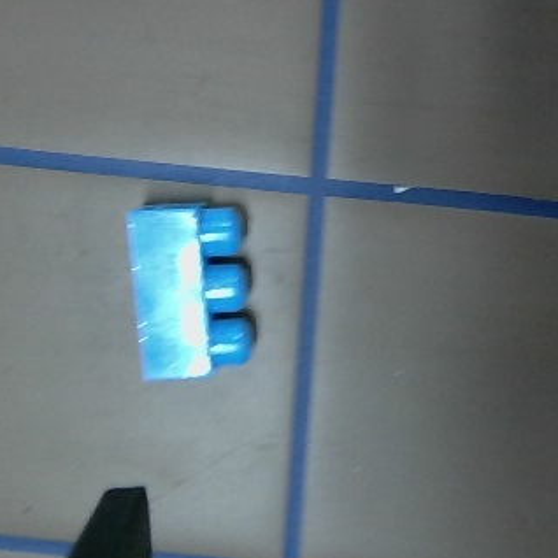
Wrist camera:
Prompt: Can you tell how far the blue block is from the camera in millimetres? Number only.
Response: 440

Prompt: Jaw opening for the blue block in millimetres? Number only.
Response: 62

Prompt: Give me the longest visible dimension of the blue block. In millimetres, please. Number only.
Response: 93

